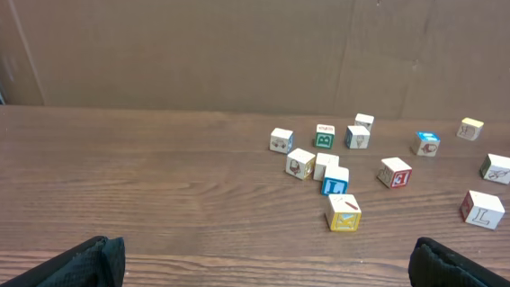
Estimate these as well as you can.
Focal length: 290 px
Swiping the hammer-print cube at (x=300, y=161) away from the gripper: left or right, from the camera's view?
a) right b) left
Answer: a
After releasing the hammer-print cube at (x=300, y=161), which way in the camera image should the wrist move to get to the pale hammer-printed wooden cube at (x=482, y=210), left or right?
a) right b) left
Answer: a
